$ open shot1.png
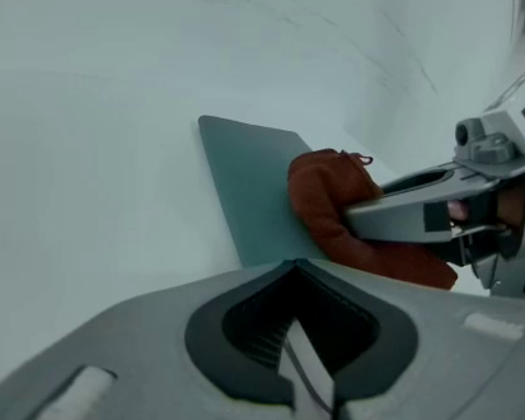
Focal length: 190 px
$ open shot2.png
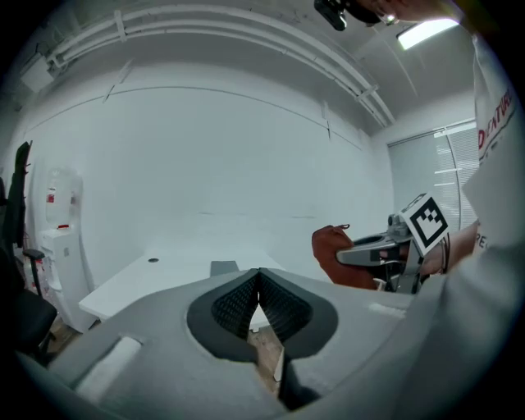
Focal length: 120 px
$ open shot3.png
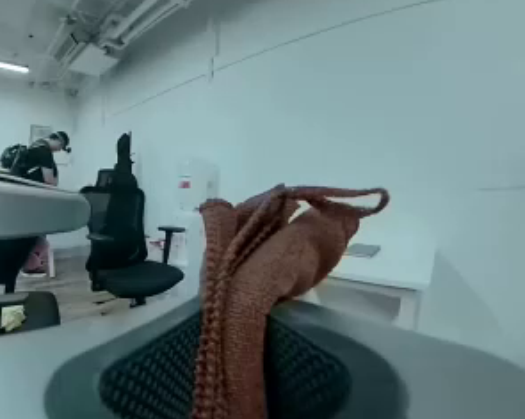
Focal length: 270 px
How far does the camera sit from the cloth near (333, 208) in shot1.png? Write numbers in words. fourteen centimetres
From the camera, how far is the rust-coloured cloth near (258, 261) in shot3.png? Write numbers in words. ten centimetres
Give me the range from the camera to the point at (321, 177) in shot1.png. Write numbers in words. fourteen centimetres
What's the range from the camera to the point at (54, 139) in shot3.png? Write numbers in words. two hundred fifty-eight centimetres
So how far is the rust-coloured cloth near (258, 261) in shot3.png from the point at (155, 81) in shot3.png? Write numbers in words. three hundred forty-four centimetres
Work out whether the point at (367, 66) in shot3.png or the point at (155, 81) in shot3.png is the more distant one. the point at (155, 81) in shot3.png
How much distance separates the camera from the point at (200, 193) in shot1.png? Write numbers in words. sixteen centimetres
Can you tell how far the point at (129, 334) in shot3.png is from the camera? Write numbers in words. seven centimetres
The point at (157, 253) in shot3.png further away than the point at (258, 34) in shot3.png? yep
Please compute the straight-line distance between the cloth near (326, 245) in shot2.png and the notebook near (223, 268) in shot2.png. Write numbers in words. sixty centimetres
